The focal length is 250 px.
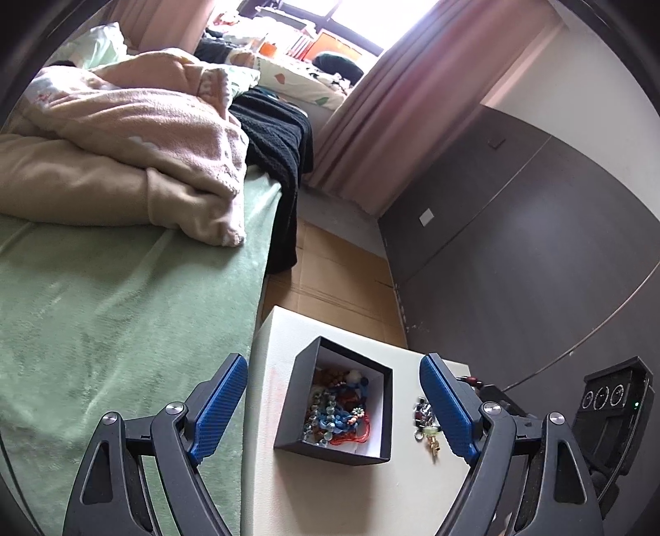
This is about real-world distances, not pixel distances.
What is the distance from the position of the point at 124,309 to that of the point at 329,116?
149.4cm

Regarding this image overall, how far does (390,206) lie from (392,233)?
0.250 m

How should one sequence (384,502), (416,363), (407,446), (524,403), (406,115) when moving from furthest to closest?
1. (406,115)
2. (524,403)
3. (416,363)
4. (407,446)
5. (384,502)

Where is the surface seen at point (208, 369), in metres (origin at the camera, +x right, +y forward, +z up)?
(-0.125, 0.227, -0.084)

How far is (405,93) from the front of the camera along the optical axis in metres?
1.080

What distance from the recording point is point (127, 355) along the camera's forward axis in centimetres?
18.0

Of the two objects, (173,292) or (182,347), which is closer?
(182,347)

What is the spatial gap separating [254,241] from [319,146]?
1.185 meters

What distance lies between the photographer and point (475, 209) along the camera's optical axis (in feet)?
3.350

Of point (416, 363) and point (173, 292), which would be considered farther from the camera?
point (416, 363)

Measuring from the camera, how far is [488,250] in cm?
90.2

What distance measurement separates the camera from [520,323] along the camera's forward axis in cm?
68.4

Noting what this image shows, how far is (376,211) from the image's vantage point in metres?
1.680

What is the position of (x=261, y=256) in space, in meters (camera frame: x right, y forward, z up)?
(-0.110, 0.386, 0.048)

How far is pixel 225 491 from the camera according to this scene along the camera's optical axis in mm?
159

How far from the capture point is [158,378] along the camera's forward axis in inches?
7.40

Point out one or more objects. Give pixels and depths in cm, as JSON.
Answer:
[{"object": "bed", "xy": [124, 314], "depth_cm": 19.7}]

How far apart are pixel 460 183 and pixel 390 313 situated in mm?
793
